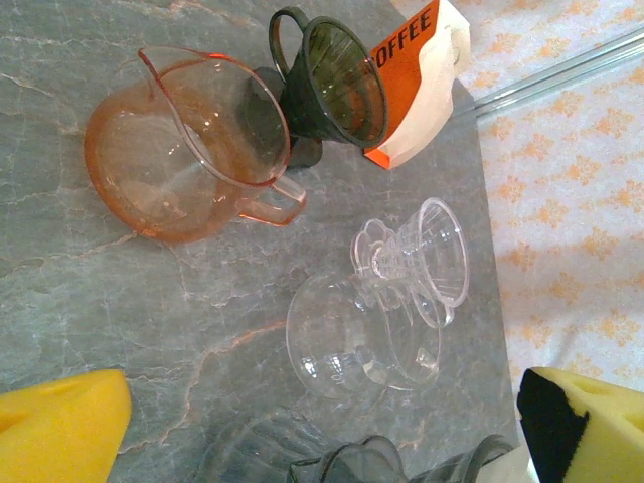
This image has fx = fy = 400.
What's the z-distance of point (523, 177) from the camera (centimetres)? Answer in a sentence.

In this image, the depth of point (523, 177) is roughly 79.3 cm.

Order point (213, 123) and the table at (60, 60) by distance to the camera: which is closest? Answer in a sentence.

Of the table at (60, 60) and point (213, 123), the one nearer the lens is the table at (60, 60).

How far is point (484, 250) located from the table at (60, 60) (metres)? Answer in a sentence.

The Euclidean distance from point (484, 250) to the table at (60, 60) measures 0.663 m.

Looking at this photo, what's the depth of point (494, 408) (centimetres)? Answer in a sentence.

In this image, the depth of point (494, 408) is roughly 59.9 cm.

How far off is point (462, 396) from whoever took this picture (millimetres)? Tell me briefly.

The camera is separated from point (462, 396) by 530 mm.

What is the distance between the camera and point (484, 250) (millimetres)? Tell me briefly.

Point (484, 250) lies at roughly 703 mm from the camera.

